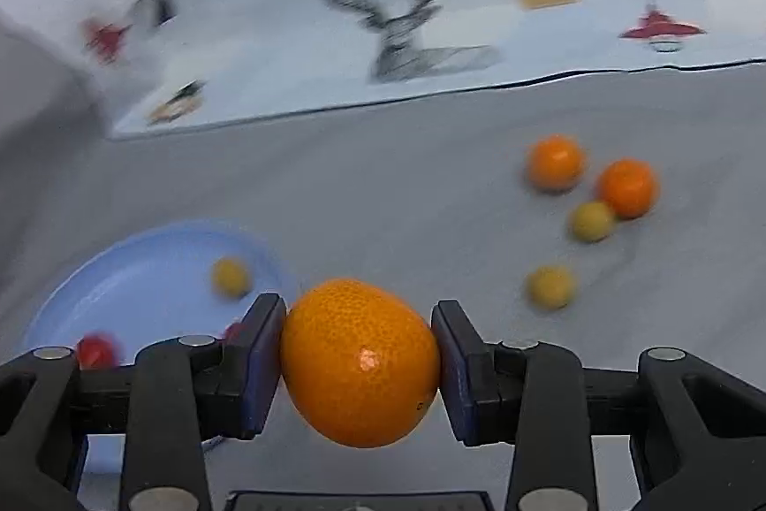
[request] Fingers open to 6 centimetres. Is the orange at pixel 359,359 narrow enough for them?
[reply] yes
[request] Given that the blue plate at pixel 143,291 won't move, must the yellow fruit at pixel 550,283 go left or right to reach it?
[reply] left
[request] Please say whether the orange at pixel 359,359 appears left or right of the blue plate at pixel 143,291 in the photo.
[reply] right
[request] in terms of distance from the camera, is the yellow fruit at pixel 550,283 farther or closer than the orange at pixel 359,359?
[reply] farther
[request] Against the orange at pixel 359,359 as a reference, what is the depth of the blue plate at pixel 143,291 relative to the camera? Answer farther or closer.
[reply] farther
